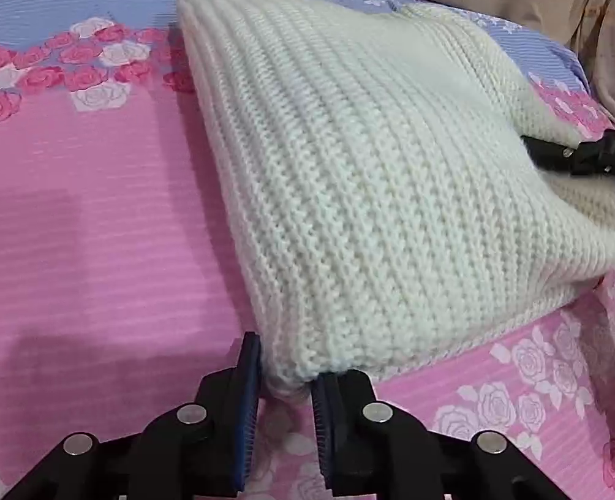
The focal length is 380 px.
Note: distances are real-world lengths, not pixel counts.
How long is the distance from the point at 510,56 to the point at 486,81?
39.1cm

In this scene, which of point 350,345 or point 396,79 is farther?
point 396,79

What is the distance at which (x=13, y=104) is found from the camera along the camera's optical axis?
15.9cm

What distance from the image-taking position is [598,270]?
0.14m

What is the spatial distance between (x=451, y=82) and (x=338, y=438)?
16.3cm

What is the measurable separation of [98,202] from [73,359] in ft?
0.23

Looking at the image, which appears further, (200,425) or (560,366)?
(560,366)

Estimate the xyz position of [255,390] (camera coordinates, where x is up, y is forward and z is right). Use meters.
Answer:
(-0.037, 0.095, -0.014)

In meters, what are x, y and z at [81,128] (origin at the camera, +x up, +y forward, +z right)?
(0.064, 0.164, -0.117)

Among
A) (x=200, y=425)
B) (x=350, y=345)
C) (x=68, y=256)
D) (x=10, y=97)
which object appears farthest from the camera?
(x=10, y=97)

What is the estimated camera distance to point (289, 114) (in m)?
0.13

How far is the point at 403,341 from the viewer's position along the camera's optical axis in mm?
110

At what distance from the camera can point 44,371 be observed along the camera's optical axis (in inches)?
3.84

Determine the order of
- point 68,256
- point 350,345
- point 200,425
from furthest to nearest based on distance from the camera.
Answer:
point 68,256, point 350,345, point 200,425

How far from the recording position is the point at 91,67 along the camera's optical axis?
0.640ft

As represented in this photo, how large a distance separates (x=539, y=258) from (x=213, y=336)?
0.12 m

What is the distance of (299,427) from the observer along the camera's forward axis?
115 millimetres

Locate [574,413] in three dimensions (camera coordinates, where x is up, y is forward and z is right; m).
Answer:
(-0.085, 0.147, 0.142)

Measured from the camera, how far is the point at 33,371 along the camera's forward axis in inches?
3.76

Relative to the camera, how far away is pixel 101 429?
0.09m

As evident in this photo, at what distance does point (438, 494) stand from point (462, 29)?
0.862 feet

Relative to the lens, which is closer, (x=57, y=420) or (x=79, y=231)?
(x=57, y=420)

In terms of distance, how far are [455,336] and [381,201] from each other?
5.3cm
